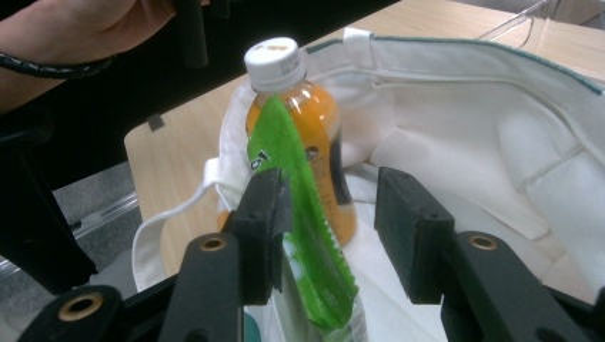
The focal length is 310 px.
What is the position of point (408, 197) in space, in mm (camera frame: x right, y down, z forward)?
(28, 7, 81)

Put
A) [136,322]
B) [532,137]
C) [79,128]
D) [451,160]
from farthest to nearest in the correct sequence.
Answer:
[79,128] → [451,160] → [532,137] → [136,322]

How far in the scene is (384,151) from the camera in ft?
0.972

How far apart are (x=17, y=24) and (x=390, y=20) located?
1.662 ft

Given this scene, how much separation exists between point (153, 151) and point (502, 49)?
40.8 centimetres

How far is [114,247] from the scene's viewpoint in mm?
1174

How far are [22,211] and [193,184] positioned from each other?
0.195m

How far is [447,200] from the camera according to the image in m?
0.253

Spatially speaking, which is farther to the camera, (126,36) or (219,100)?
(219,100)

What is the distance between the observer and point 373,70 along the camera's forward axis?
240mm

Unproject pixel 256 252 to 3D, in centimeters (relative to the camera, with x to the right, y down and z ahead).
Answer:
(-1.1, 1.9, 7.3)

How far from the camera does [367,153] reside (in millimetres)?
299

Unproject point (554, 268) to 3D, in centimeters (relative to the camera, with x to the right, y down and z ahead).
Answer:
(16.8, 6.5, 20.6)

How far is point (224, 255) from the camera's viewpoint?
64 mm

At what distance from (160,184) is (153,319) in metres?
0.341

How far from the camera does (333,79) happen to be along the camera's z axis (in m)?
0.283

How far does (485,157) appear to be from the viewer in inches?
9.81

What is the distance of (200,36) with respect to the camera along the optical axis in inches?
11.92

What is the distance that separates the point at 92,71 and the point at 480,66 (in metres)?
0.314

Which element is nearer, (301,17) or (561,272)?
(561,272)

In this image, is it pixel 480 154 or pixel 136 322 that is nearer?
pixel 136 322

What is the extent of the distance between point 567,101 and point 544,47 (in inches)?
13.10

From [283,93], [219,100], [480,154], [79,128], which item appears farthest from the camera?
[79,128]
